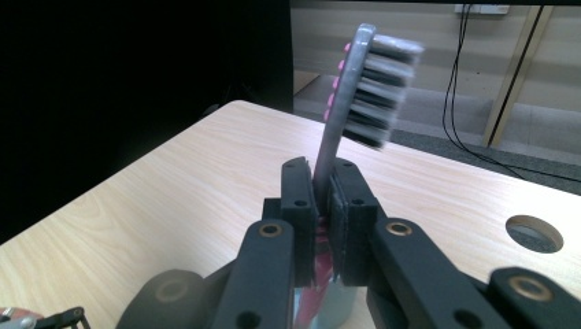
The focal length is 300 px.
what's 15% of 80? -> 15% of 80 is 12.
Guess how far the toothbrush located at (x=356, y=103) is from the lens. A rough figure will do. Reply in plain English. -> In this image, the depth of the toothbrush located at (x=356, y=103) is roughly 9cm.
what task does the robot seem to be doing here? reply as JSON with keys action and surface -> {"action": "holding an item upright in the gripper, likely picking or placing it", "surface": "light wood table"}
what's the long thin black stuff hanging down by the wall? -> Those are black cables hanging down and running along the floor.
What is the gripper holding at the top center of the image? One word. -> Toothbrush
